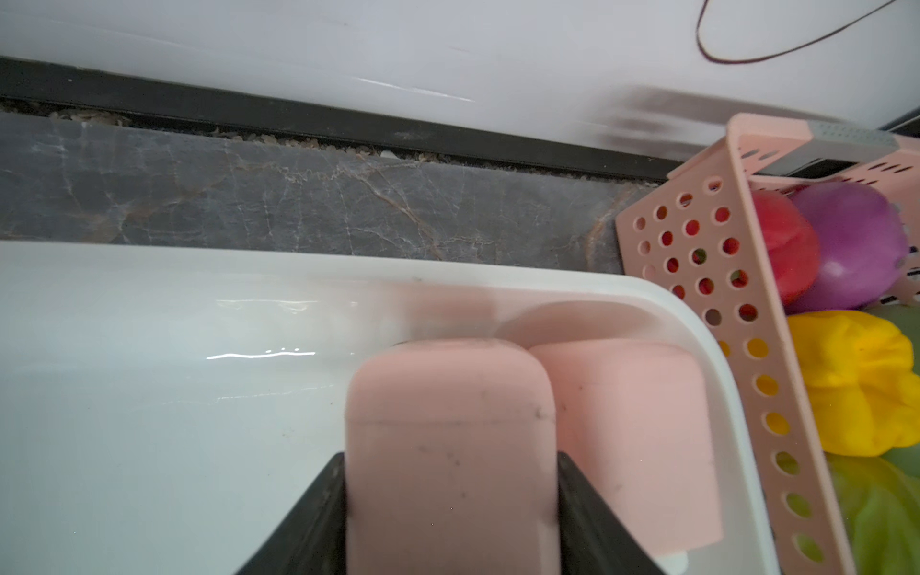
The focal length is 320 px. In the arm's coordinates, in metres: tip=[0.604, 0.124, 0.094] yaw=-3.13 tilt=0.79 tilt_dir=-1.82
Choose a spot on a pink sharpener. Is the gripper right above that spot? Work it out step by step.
Pink sharpener: pixel (447, 422)
Spot straight below the gripper: (452, 469)
Error right in the picture: about -0.008 m
Error up in the picture: about 0.014 m
Picture right, in the arm's axes = (cos(yaw), sin(yaw)) = (cos(-3.13), sin(-3.13)) = (-1.000, -0.012)
Picture up, in the arm's axes = (-sin(yaw), cos(yaw)) = (0.012, -1.000)
Move = error right * picture right + error up * picture up = -0.008 * (-1.000, -0.012) + 0.014 * (0.012, -1.000) = (0.008, -0.014) m
Target = tip + move = (0.604, 0.124) + (0.008, -0.014) = (0.612, 0.110) m
Length of the move = sqrt(0.008^2 + (-0.014)^2) = 0.016 m
Lined up (within 0.02 m)? 0.016 < 0.02, so yes
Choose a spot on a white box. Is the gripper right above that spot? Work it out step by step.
White box: pixel (149, 398)
Spot straight below the gripper: (452, 469)
Error right in the picture: about -0.113 m
Error up in the picture: about 0.016 m
Picture right, in the arm's axes = (cos(yaw), sin(yaw)) = (cos(-3.13), sin(-3.13)) = (-1.000, -0.012)
Picture up, in the arm's axes = (-sin(yaw), cos(yaw)) = (0.012, -1.000)
Move = error right * picture right + error up * picture up = -0.113 * (-1.000, -0.012) + 0.016 * (0.012, -1.000) = (0.113, -0.015) m
Target = tip + move = (0.604, 0.124) + (0.113, -0.015) = (0.717, 0.109) m
Length of the move = sqrt(0.113^2 + (-0.015)^2) = 0.114 m
Lined up (within 0.02 m)? 0.114 >= 0.02, so no
